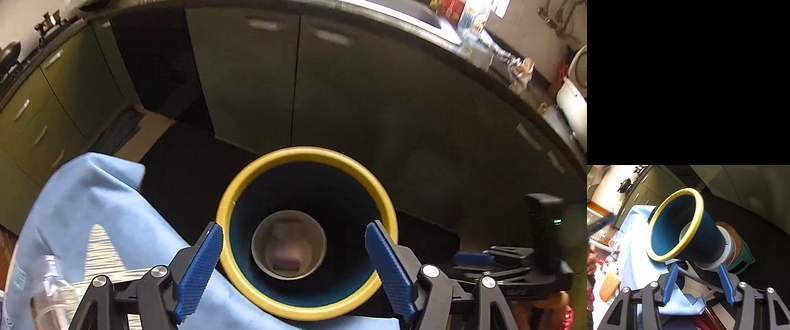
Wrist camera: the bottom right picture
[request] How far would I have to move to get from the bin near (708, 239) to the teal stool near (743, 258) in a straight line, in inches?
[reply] approx 12.4 in
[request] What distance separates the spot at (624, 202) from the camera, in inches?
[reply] Estimated at 48.7 in.
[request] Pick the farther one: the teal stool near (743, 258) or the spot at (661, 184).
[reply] The spot at (661, 184), I'd say.
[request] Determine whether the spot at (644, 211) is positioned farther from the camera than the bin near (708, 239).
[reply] yes
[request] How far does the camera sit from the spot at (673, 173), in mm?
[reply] Approximately 1090 mm.
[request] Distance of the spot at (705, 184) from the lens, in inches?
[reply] Estimated at 32.6 in.
